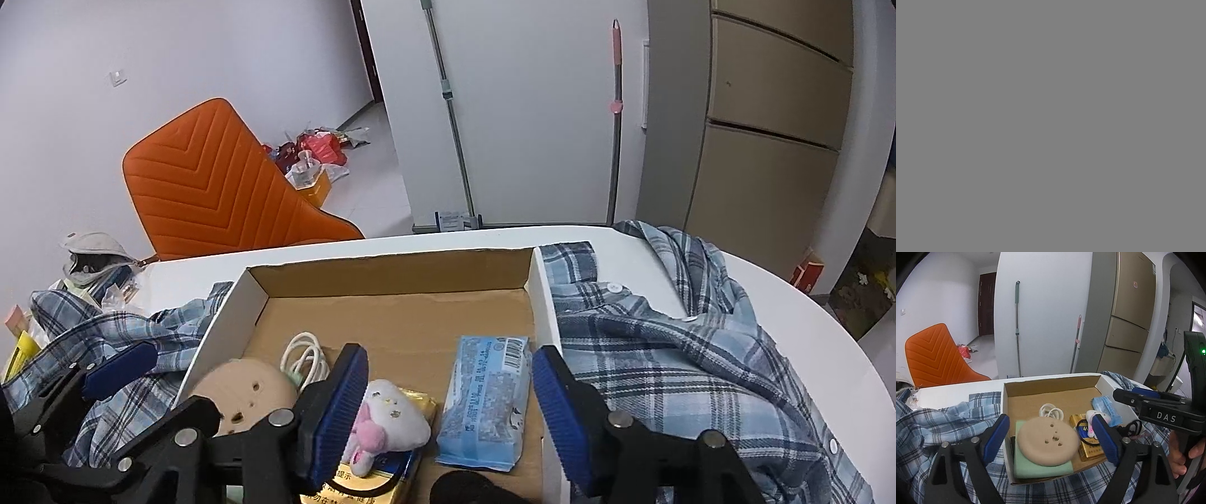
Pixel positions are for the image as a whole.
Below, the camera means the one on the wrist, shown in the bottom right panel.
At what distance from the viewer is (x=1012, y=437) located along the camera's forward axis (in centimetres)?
16.0

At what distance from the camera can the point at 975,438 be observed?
67mm

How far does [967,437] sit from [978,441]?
124 millimetres

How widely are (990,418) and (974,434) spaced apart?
0.051m

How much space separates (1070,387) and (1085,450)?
6.26 inches

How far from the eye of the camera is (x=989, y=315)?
9.462ft

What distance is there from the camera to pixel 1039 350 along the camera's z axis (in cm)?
127.5

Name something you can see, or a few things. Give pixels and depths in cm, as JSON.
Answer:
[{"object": "green cloth", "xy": [1043, 470], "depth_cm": 11.2}, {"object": "round tan cushion", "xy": [1048, 443], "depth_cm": 13.5}]

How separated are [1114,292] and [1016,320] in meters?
0.919

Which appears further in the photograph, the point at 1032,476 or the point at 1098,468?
the point at 1098,468

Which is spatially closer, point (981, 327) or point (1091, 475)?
point (1091, 475)

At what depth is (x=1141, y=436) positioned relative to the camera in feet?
0.510

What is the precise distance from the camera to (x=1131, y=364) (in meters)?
0.987

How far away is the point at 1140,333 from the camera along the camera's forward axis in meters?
0.791

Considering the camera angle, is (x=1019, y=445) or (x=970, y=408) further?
(x=970, y=408)

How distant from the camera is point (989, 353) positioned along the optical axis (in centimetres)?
220.5

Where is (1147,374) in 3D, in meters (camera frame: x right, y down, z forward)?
(1.341, -0.114, 1.255)

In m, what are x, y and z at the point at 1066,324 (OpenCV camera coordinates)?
(0.163, -0.624, 1.155)
